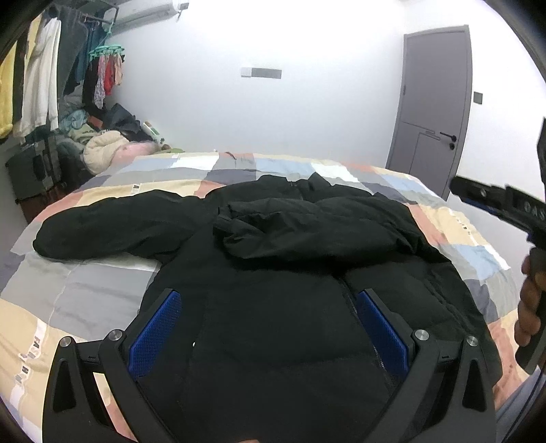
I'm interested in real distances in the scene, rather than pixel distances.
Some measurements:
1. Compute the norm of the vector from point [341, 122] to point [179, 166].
The distance is about 158.8 cm.
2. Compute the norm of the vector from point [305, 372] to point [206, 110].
The distance is about 193.4 cm.
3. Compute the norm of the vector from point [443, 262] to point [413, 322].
The distance is about 23.7 cm.
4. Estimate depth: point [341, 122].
The camera is 171.2 cm from point [341, 122].
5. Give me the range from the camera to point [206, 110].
158.4 cm or so.
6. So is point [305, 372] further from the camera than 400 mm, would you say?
No
